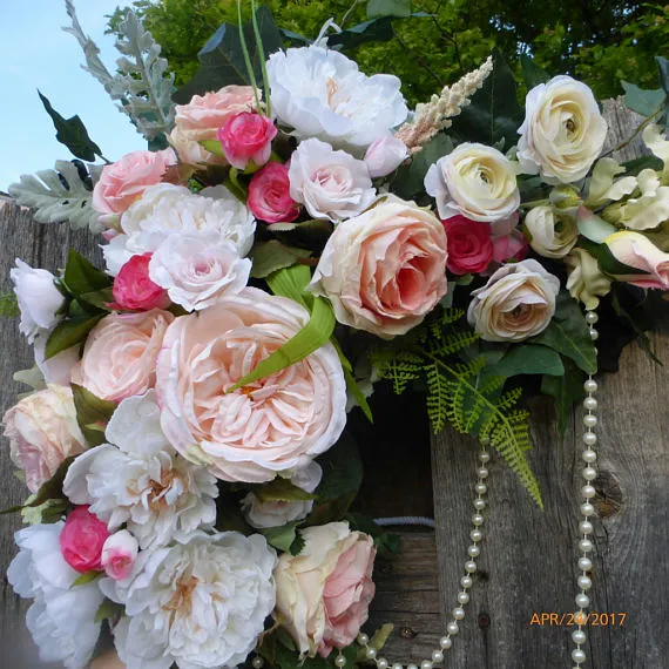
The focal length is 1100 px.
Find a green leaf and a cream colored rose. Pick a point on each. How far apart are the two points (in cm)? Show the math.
Green leaf: pixel (492, 109), depth ≈ 75.8 cm
Cream colored rose: pixel (325, 588), depth ≈ 70.3 cm
Difference across the image ≈ 33.8 cm
Depth difference = 75.8 − 70.3 = 5.5 cm
Total distance = √(difference across the image² + depth difference²) = √(33.8² + 5.5²) = 34.2 cm
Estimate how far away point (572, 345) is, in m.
0.705
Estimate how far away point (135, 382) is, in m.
0.698
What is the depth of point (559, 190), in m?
0.719
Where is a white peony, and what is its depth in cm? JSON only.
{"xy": [142, 479], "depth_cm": 67.3}
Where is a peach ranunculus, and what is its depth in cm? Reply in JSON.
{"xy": [255, 407], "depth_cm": 67.6}
